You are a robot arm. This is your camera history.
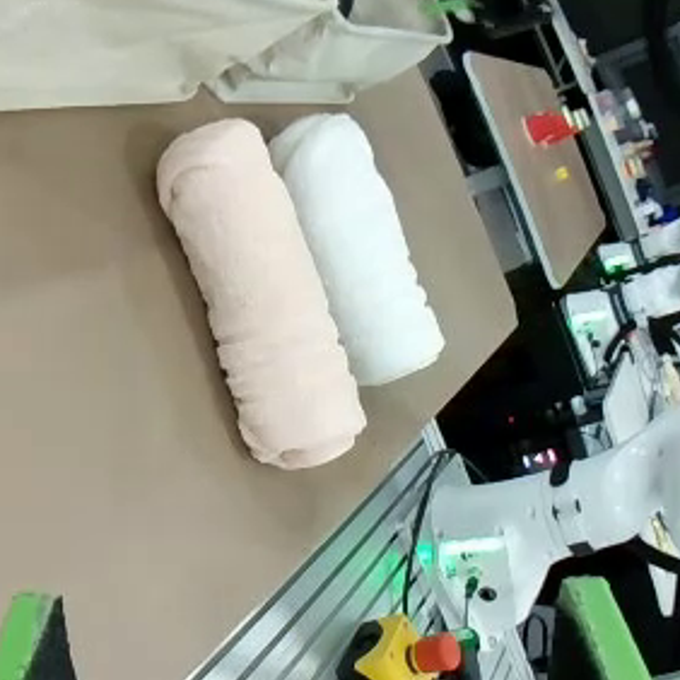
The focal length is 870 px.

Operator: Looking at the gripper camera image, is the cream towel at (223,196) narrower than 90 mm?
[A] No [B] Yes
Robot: B
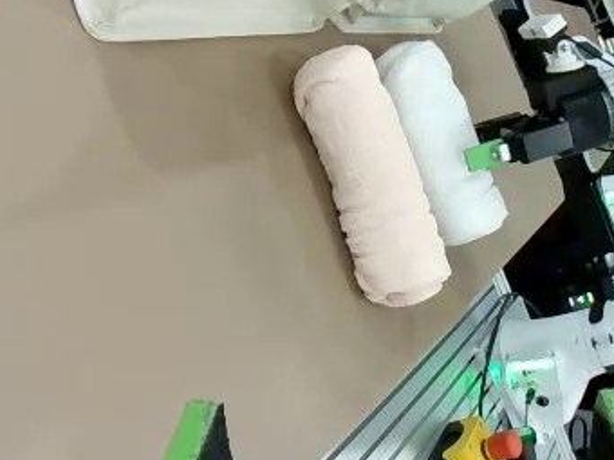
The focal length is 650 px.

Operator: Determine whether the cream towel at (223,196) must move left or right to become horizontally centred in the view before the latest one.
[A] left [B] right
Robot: B
